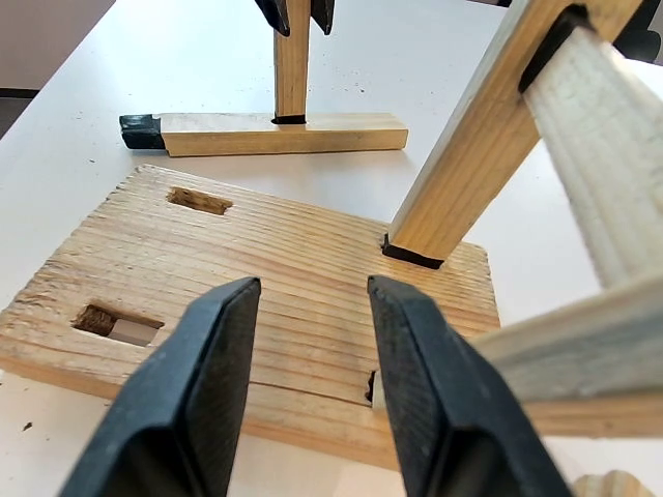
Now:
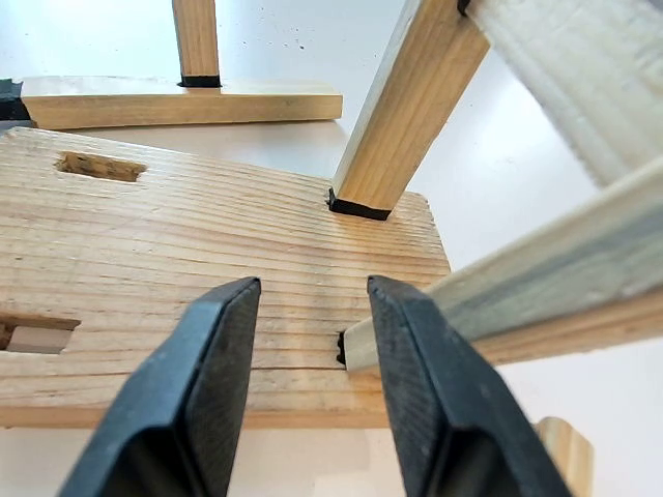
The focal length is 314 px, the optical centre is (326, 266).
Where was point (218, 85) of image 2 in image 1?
[303, 122]
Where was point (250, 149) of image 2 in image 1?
[324, 178]
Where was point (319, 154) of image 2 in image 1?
[386, 182]
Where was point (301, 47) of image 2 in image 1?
[368, 79]
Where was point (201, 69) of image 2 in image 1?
[291, 111]
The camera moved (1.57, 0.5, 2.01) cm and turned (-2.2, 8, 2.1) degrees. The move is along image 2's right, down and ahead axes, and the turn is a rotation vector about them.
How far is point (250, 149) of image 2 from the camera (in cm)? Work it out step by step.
In image 1: (324, 178)
Lens distortion: small
Corrected for the turn = (324, 178) rotated by (2.2, -8, -2.1) degrees = (276, 165)
Parallax in x = 276 − 250 = 26 px
Pixels from centre = 276 − 326 = -50 px
Depth = (focal length × move right − pixels from centre × move ahead) / parallax = (314 × 1.57 − (-50) × 2.01) / 26 = (492.98 − (-100.5)) / 26 = 593.48 / 26 = 22.8 cm
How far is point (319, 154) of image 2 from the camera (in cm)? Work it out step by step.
In image 1: (386, 182)
Lens distortion: small
Corrected for the turn = (386, 182) rotated by (2.2, -8, -2.1) degrees = (339, 169)
Parallax in x = 339 − 319 = 20 px
Pixels from centre = 339 − 326 = 13 px
Depth = (focal length × move right − pixels from centre × move ahead) / parallax = (314 × 1.57 − 13 × 2.01) / 20 = (492.98 − 26.13) / 20 = 466.85 / 20 = 23.3 cm
